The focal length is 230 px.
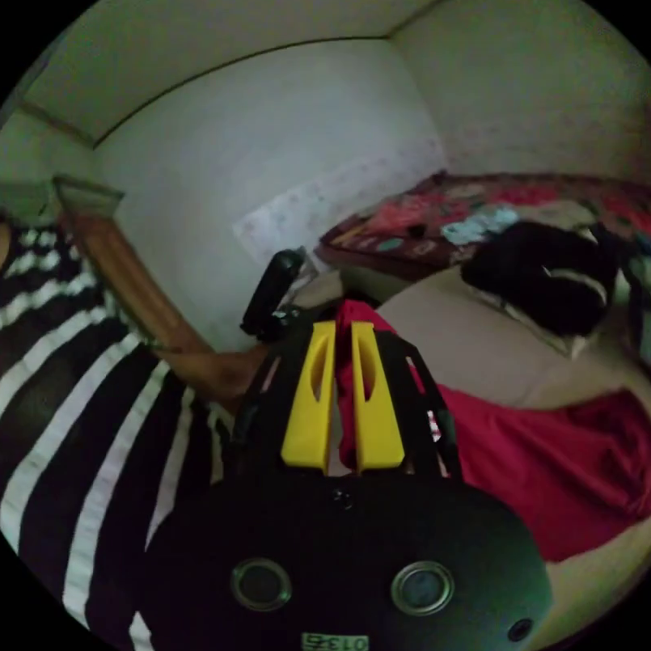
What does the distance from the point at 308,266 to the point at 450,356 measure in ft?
5.339

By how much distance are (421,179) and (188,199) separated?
215.5 centimetres

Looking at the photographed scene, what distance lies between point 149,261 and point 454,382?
214.3 cm

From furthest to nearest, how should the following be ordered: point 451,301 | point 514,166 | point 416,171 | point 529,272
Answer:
point 416,171 > point 514,166 > point 451,301 > point 529,272

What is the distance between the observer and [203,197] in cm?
148.5

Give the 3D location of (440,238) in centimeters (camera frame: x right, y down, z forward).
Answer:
(55.9, -43.1, 98.8)

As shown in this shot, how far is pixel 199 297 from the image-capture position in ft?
5.834

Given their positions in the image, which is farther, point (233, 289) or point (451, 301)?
point (233, 289)

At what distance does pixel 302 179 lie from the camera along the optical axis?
1.658m

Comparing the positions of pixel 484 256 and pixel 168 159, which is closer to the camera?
pixel 484 256

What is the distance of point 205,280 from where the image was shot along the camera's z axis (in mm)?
1741

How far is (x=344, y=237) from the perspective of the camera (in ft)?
5.747

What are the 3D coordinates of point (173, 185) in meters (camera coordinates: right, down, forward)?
(-1.198, -1.071, 1.363)

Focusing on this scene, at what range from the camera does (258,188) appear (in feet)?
5.209

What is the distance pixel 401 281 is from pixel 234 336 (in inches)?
60.79

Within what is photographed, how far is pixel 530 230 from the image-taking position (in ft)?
1.311

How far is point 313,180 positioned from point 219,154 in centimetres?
79.6

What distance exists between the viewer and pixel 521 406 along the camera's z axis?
29.1 cm

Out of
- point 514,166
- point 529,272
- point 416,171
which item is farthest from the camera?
point 416,171

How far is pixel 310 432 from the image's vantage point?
0.219 ft

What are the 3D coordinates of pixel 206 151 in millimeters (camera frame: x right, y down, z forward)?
(-940, -1325, 1332)

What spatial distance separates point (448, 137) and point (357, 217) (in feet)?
4.477
